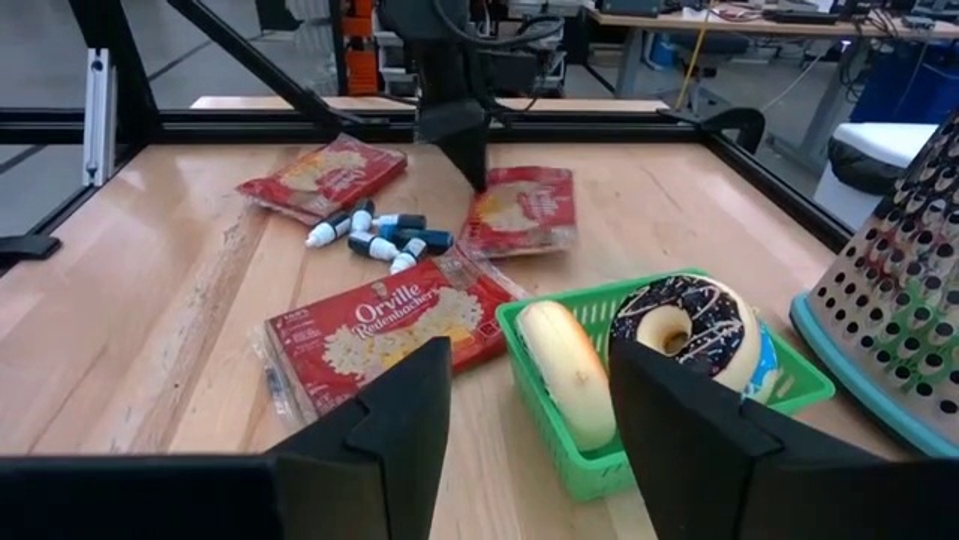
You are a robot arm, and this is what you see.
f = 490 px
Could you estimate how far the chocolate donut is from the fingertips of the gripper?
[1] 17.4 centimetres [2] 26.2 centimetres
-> 1
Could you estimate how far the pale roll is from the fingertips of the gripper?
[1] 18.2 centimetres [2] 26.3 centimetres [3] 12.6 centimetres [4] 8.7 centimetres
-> 3
